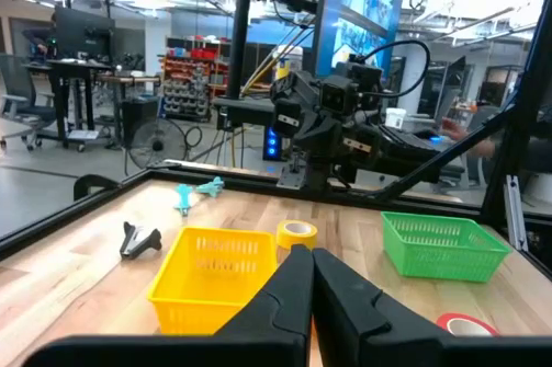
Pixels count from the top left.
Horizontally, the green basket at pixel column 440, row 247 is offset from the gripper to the right.
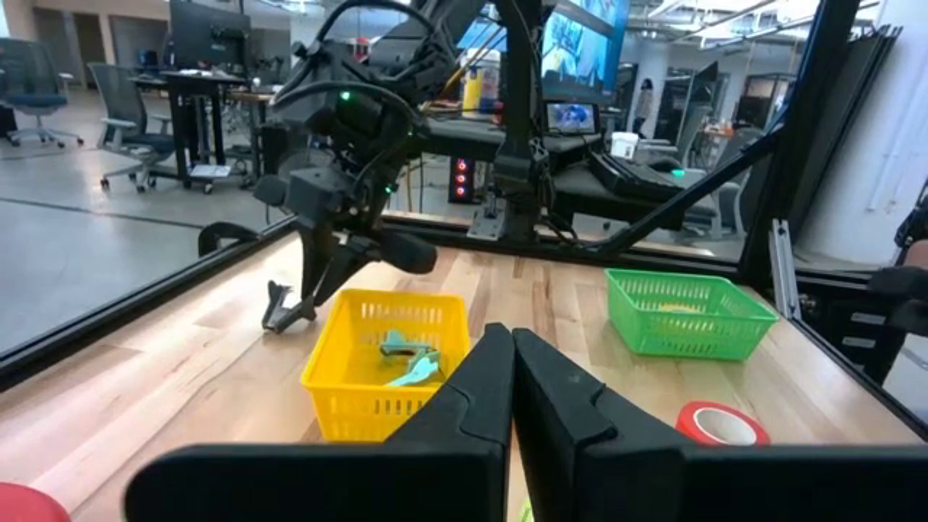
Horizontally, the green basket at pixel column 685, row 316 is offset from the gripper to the right.
